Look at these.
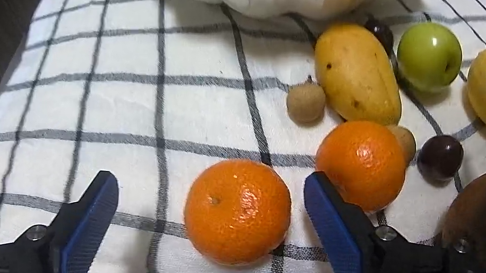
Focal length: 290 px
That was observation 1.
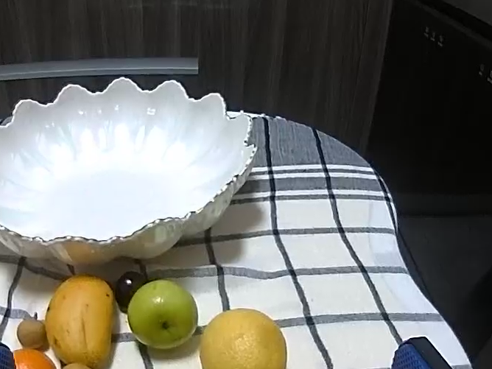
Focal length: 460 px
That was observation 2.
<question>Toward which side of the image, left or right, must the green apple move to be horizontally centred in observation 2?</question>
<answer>Right.</answer>
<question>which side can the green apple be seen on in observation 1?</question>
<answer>Right.</answer>
